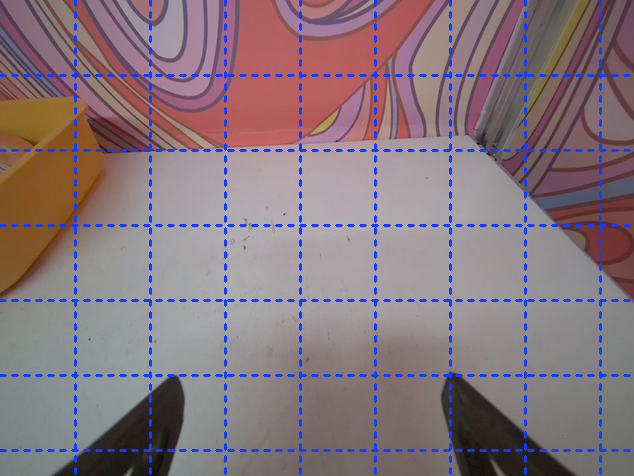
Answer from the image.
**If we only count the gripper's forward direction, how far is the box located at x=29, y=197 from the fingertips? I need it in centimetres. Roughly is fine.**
approx. 15 centimeters

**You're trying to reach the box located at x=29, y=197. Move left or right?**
left

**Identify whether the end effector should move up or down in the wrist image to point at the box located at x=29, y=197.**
up

